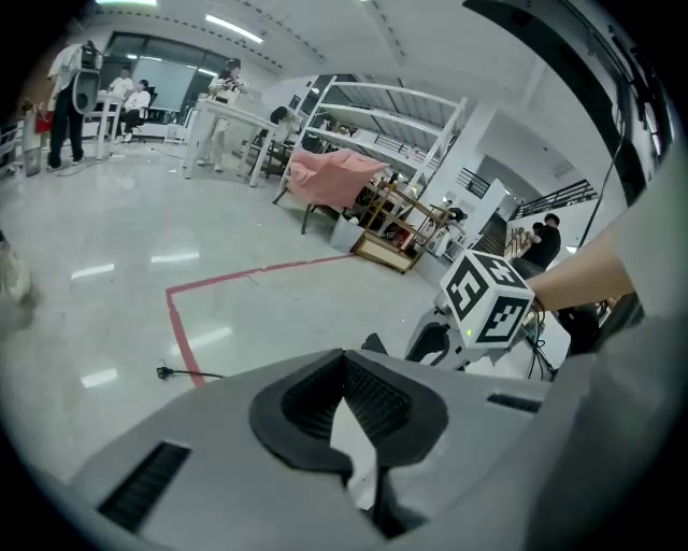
**By what amount is the spot at (363, 144) deeper than the spot at (387, 334)? Answer in a sentence.**
I'd say 31.2 inches.

**Does the spot at (489, 299) appear deeper in the image than the spot at (255, 342)?**
No

**Please tell me whether the spot at (285, 297) or the spot at (477, 347) is farther from the camera. Answer in a sentence.**
The spot at (285, 297) is more distant.

**How far away does the spot at (359, 188) sit from the point where this was shot? Answer in a sentence.**
It's roughly 55.3 inches from the lens.

**How far do you reckon the spot at (489, 299) is from the spot at (477, 347)? Answer in a sentence.**
I'd say 2.0 inches.

